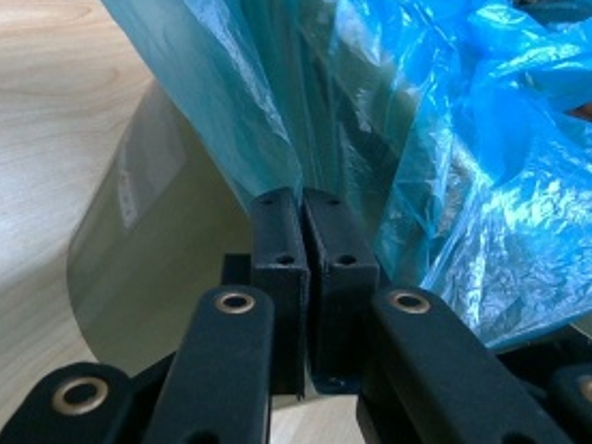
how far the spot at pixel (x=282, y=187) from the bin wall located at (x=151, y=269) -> That's roughly 0.084m.
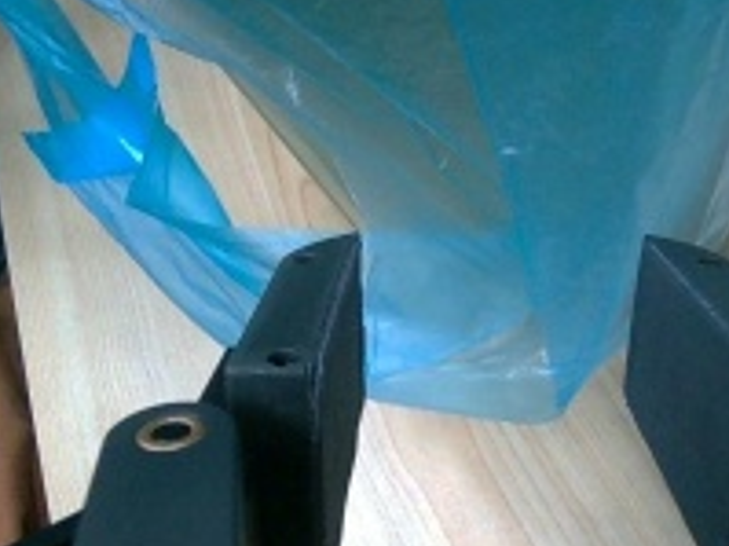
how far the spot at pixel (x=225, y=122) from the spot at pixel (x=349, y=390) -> That's roughly 0.267m.
